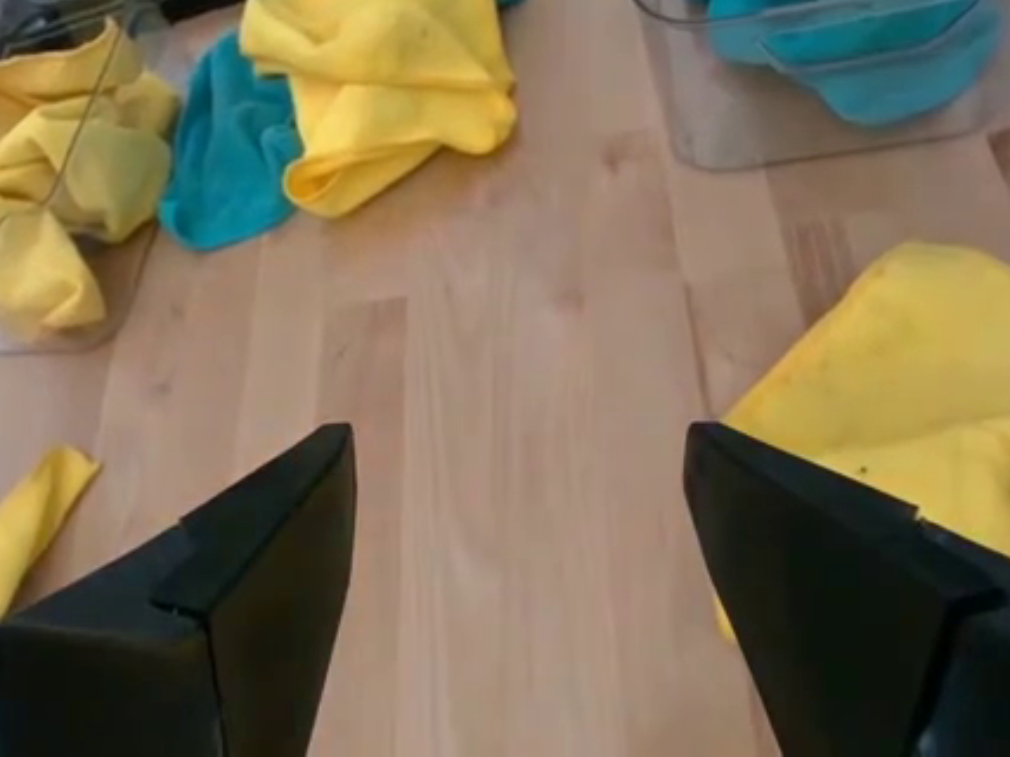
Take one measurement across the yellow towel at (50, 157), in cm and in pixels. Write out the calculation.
Real size: about 15.8 cm
Edges: (22, 56), (96, 320)
Size in pixels = sqrt((96 - 22)^2 + (320 - 56)^2) = 274 px
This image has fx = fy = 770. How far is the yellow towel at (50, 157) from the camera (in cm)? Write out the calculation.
Depth = focal length * real size / size in pixels = 770 * 15.8 / 274 = 44.4 cm
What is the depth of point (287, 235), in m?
0.457
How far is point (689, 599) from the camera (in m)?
0.299
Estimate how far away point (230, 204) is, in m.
0.472
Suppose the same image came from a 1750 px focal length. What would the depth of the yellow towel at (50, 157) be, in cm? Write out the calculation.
Depth = focal length * real size / size in pixels = 1750 * 15.8 / 274 = 100.9 cm
